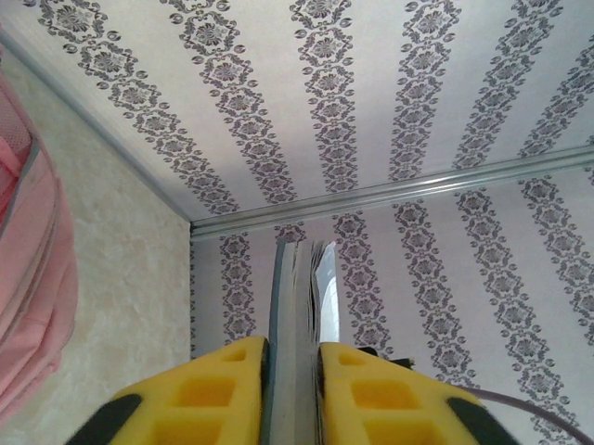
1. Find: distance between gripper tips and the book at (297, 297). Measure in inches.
0.6 in
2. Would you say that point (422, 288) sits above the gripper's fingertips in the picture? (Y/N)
Y
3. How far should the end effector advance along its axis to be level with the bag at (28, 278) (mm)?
155 mm
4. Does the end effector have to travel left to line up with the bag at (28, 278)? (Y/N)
Y
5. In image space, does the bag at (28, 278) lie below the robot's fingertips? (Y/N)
N
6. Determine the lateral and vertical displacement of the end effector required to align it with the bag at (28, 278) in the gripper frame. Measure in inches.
left by 7.8 in; down by 3.2 in
